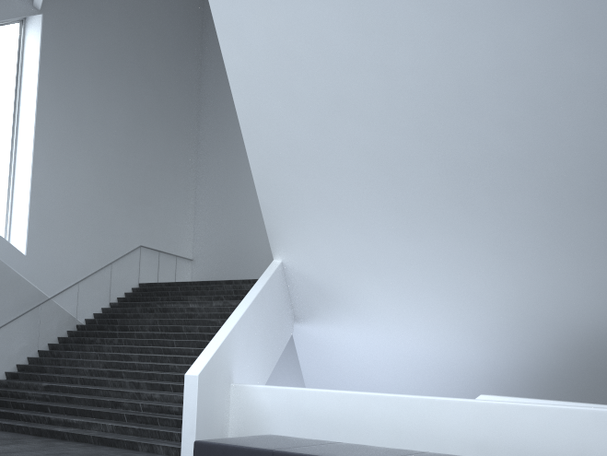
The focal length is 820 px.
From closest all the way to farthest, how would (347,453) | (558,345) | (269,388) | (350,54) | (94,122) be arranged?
(347,453)
(350,54)
(269,388)
(558,345)
(94,122)

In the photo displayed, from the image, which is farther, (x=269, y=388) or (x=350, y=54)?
(x=269, y=388)

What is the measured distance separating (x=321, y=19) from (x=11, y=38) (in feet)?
33.3

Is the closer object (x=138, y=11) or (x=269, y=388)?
(x=269, y=388)

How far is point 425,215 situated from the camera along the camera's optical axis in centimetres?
1430

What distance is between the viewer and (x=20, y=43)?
19.7 metres

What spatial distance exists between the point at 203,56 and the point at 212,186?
182 inches

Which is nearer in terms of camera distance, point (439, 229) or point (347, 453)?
point (347, 453)

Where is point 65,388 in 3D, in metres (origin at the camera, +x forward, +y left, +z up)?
(16.09, 4.79, -3.23)

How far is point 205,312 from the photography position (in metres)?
19.5

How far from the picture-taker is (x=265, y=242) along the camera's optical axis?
25188 mm

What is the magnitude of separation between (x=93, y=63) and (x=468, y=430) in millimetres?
14760

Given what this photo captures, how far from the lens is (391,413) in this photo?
12.2 m

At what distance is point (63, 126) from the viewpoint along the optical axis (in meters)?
20.3

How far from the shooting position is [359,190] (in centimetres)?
1483

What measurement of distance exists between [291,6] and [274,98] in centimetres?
209

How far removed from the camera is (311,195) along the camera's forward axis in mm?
15792

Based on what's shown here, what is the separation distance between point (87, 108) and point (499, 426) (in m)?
14.3

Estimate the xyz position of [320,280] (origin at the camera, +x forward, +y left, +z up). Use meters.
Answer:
(17.82, -0.36, -1.15)

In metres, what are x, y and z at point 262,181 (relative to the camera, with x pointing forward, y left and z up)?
(16.42, 0.84, 0.92)

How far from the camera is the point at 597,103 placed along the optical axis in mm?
10824

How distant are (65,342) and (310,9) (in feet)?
36.4

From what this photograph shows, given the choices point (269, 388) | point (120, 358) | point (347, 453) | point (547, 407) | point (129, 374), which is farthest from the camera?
point (120, 358)
